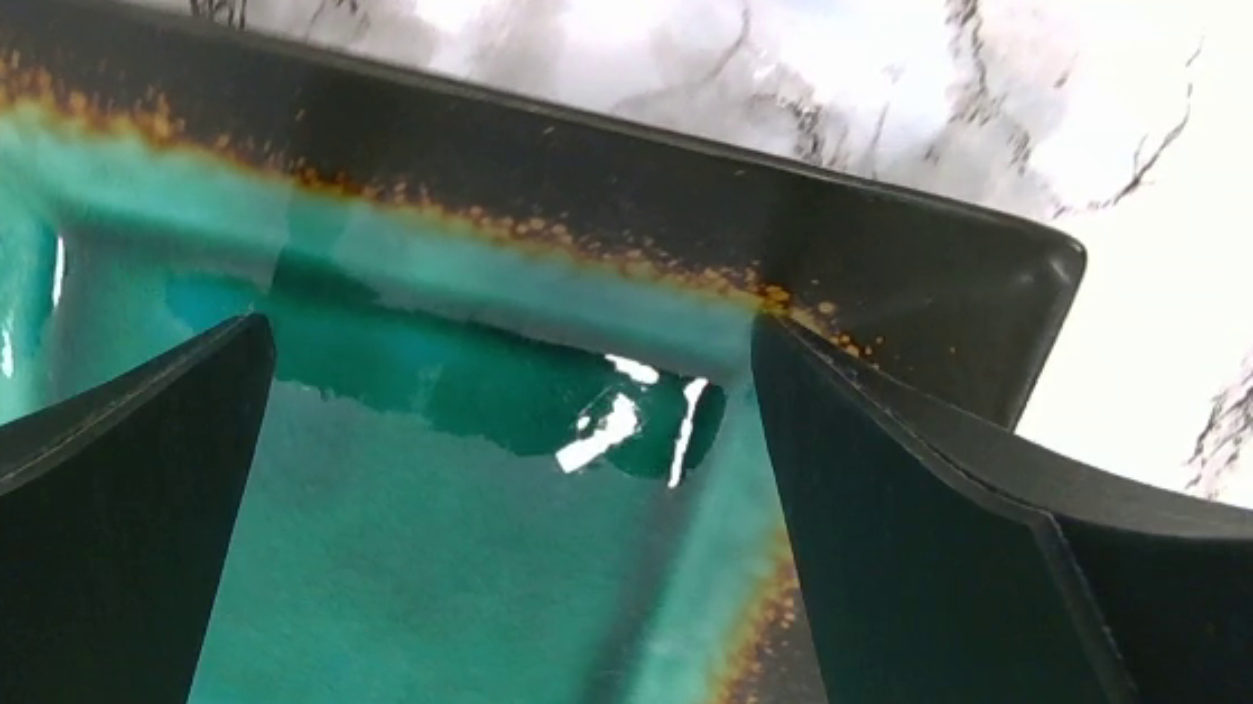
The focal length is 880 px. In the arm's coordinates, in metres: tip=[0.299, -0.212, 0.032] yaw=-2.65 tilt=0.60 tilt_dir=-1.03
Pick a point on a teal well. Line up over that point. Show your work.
Teal well: pixel (384, 579)
Spot straight below the gripper: (514, 324)
Gap right in the image ≈ -0.028 m
Gap up in the image ≈ -0.058 m
Image right, in the arm's axes = (cos(yaw), sin(yaw)) = (cos(-2.65), sin(-2.65)) = (-0.882, -0.472)
Image up, in the arm's axes = (-sin(yaw), cos(yaw)) = (0.472, -0.882)
Move = gap right × image right + gap up × image up = -0.028 × (-0.882, -0.472) + (-0.058) × (0.472, -0.882) = (-0.003, 0.064) m
New position = tip + move = (0.299, -0.212) + (-0.003, 0.064) = (0.296, -0.148) m
Distance to move = √((-0.003)² + 0.064²) = 0.064 m
Lined up to begin with (within 0.02 m)? 0.064 ≥ 0.02, so no
